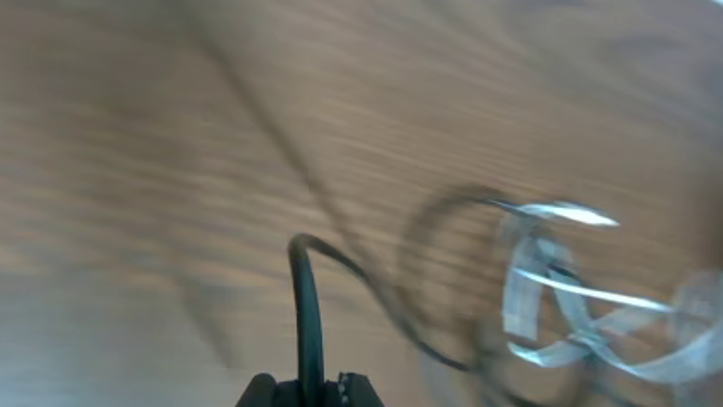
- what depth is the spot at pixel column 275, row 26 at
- I'd say 357 mm.
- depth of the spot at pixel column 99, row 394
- Its depth is about 277 mm.
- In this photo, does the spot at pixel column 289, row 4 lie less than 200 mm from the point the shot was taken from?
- No
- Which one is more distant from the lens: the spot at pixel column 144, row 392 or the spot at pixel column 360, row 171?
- the spot at pixel column 360, row 171
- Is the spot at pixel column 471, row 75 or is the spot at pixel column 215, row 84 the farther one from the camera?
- the spot at pixel column 471, row 75
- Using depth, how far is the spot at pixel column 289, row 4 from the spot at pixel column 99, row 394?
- My estimate is 263 mm.
